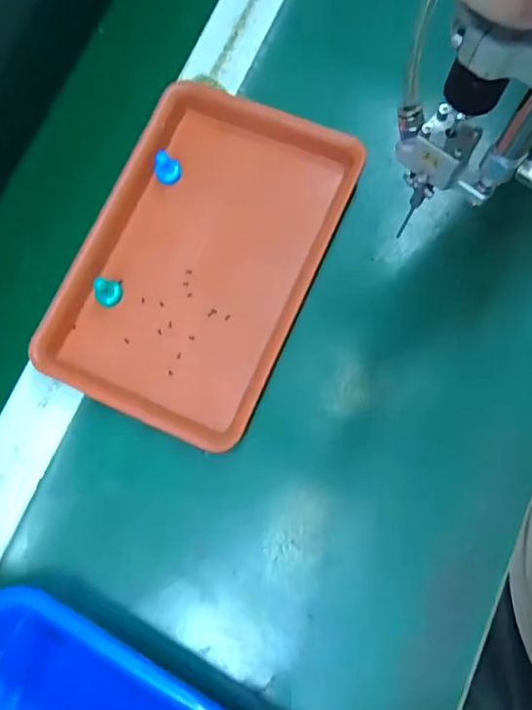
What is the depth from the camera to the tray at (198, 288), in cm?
39.0
